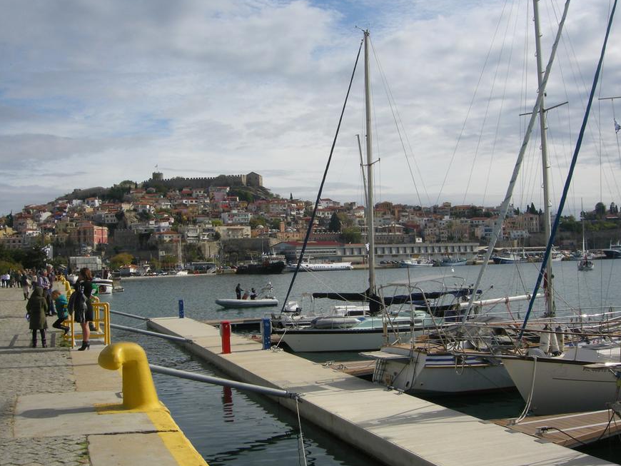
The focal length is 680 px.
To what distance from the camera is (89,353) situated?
48.4 ft

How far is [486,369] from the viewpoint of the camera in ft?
45.4

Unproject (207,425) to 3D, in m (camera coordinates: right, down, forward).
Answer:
(-1.85, 3.47, 12.18)

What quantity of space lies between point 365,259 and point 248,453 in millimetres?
58732

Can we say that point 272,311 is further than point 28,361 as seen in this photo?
Yes

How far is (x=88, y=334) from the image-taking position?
15117mm

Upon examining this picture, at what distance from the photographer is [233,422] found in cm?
1242

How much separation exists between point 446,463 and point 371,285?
1446 cm

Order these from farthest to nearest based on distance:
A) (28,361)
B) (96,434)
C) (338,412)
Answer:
(28,361), (338,412), (96,434)

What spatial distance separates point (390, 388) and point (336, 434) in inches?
94.4

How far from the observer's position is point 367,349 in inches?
839

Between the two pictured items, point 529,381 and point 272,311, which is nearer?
point 529,381

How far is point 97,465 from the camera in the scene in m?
6.63

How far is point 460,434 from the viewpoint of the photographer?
362 inches

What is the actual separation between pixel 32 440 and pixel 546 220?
12684 mm

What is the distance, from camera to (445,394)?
1368 cm

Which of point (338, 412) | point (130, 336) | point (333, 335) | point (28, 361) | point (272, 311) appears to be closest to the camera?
point (338, 412)

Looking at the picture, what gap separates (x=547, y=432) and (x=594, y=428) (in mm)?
752

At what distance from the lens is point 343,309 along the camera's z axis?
25398mm

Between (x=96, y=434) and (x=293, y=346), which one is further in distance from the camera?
(x=293, y=346)

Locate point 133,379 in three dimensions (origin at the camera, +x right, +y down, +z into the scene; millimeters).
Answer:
(-2332, 1933, 8953)

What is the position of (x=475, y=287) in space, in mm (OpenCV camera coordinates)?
(3698, 1231, 15077)

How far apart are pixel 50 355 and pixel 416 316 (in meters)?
10.9
